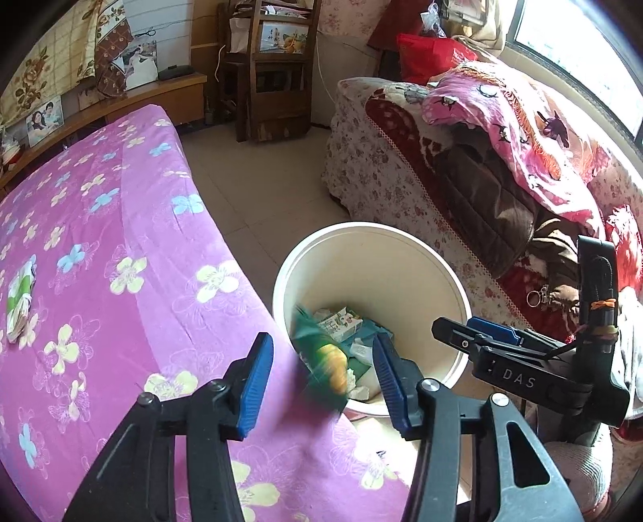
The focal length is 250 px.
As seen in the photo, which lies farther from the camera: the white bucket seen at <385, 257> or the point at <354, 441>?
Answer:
The white bucket seen at <385, 257>.
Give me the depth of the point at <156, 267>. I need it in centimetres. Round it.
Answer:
17 centimetres, roughly.
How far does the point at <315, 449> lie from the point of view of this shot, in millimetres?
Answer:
118 millimetres from the camera.
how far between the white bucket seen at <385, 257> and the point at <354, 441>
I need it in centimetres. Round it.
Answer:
About 30 centimetres apart.
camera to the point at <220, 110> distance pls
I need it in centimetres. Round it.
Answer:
The depth is 122 centimetres.
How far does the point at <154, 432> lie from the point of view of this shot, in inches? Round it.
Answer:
About 2 inches from the camera.
